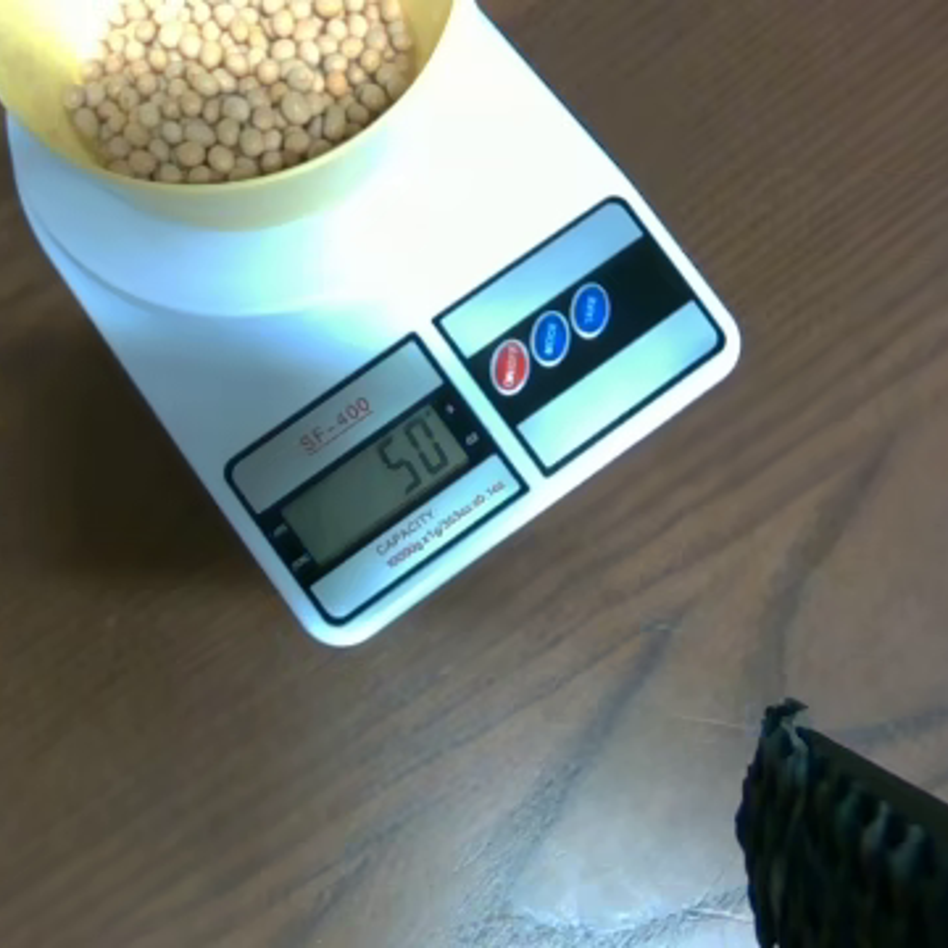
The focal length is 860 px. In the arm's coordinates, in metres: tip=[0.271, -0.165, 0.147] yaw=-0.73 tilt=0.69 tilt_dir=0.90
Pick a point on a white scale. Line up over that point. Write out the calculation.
White scale: pixel (401, 356)
Where the gripper would land: (373, 716)
Gap right in the picture: about 0.008 m
Gap up in the picture: about 0.099 m
Picture right, in the arm's axes = (cos(yaw), sin(yaw)) = (cos(-0.73), sin(-0.73)) = (0.745, -0.667)
Picture up, in the arm's axes = (-sin(yaw), cos(yaw)) = (0.667, 0.745)
Move = gap right * picture right + gap up * picture up = 0.008 * (0.745, -0.667) + 0.099 * (0.667, 0.745) = (0.072, 0.068) m
Goal = tip + move = (0.271, -0.165) + (0.072, 0.068) = (0.343, -0.097) m
Length of the move = sqrt(0.072^2 + 0.068^2) = 0.099 m
Already lined up (within 0.02 m)? 0.099 >= 0.02, so no
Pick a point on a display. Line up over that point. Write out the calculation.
Display: pixel (406, 462)
Where the gripper would land: (373, 716)
Gap right in the picture: about 0.009 m
Gap up in the picture: about 0.069 m
Picture right, in the arm's axes = (cos(yaw), sin(yaw)) = (cos(-0.73), sin(-0.73)) = (0.745, -0.667)
Picture up, in the arm's axes = (-sin(yaw), cos(yaw)) = (0.667, 0.745)
Move = gap right * picture right + gap up * picture up = 0.009 * (0.745, -0.667) + 0.069 * (0.667, 0.745) = (0.053, 0.045) m
Goal = tip + move = (0.271, -0.165) + (0.053, 0.045) = (0.324, -0.120) m
Length of the move = sqrt(0.053^2 + 0.045^2) = 0.070 m
Already lined up (within 0.02 m)? 0.070 >= 0.02, so no
